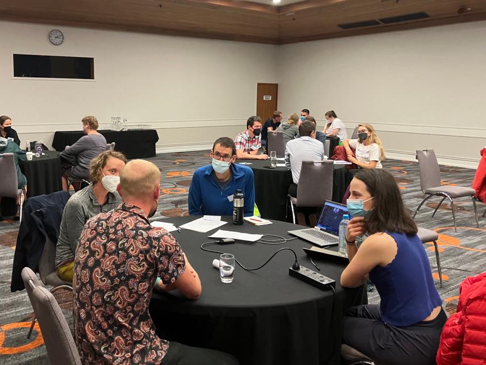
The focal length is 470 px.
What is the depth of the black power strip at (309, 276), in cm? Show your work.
Endpoints: (290, 267), (334, 288)
True size ≈ 22.9 cm
Apparent size = √((334 − 290)² + (288 − 267)²) = 49 px
Depth = focal length × true size ÷ apparent size = 470 × 22.9 ÷ 49 = 219.7 cm
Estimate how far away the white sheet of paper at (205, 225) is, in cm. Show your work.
Endpoints: (179, 227), (226, 222)
True size ≈ 31.5 cm
Apparent size = √((226 − 179)² + (227 − 222)²) = 47 px
Depth = focal length × true size ÷ apparent size = 470 × 31.5 ÷ 47 = 315.0 cm
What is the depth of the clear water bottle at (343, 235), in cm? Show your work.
Endpoints: (344, 214), (342, 256)
True size ≈ 23.5 cm
Apparent size = √((344 − 342)² + (256 − 214)²) = 42 px
Depth = focal length × true size ÷ apparent size = 470 × 23.5 ÷ 42 = 263.0 cm
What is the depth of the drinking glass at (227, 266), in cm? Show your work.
Endpoints: (227, 253), (227, 283)
True size ≈ 14.1 cm
Apparent size = 283 − 253 = 30 px
Depth = focal length × true size ÷ apparent size = 470 × 14.1 ÷ 30 = 220.9 cm
